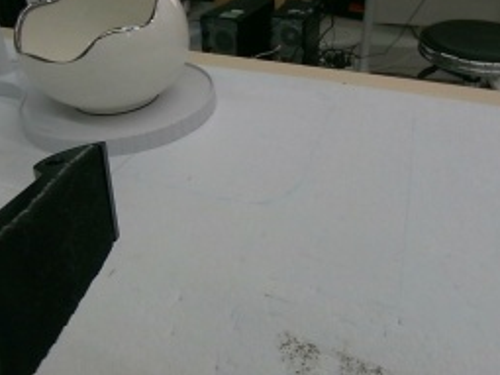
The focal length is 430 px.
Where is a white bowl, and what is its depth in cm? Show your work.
Location: (100, 38)
Opposite edges: (17, 57), (186, 30)
Size in pixels = sqrt((186 - 17)^2 + (57 - 30)^2) = 171 px
Actual size ≈ 12.4 cm
Depth = focal length * actual size / size in pixels = 430 * 12.4 / 171 = 31.2 cm
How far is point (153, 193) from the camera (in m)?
0.284
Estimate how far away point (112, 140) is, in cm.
31.7
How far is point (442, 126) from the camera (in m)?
0.361
